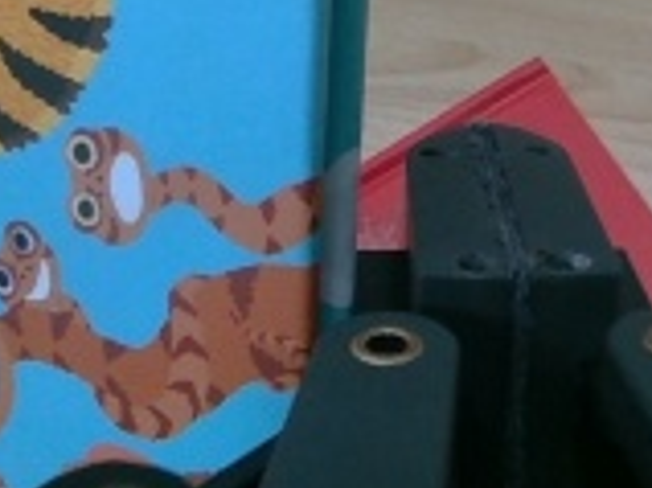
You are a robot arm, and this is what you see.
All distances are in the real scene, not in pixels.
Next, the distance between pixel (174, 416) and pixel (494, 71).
177mm.
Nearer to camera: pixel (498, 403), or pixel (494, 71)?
Pixel (498, 403).
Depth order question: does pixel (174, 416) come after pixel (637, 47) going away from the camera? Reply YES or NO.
NO.
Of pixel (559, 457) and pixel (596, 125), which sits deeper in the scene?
Pixel (596, 125).
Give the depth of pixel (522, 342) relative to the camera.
76mm.
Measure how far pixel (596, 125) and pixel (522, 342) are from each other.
157mm.
